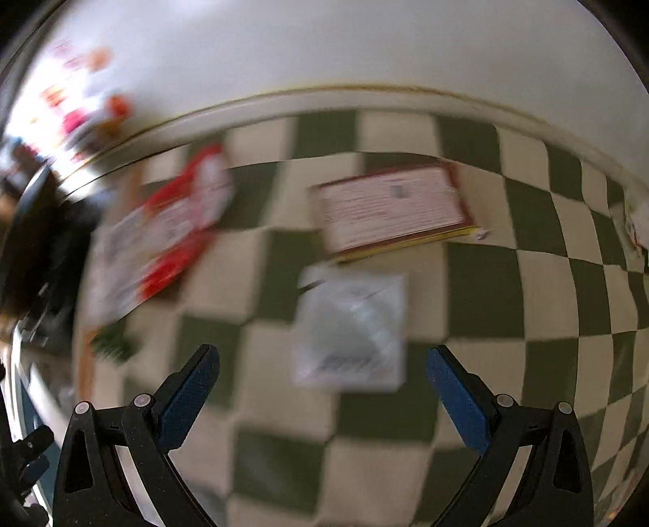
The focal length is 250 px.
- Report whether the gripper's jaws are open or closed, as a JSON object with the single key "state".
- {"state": "open"}
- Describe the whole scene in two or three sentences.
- A robot gripper with dark fingers and blue pads is held over a surface with a green and cream checkered pattern. A few packaged items lie on it, including a flat rectangular pack with a pale pink face, a translucent pouch and a red-and-white packet. A pale wall or panel curves along the top, with blurry colourful shapes and dark clutter at the left.
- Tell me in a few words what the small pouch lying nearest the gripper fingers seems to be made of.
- Clear or translucent plastic
- closest to cam between the checkered cloth at (507,308) and the red-and-white wrapper at (170,226)?
- the checkered cloth
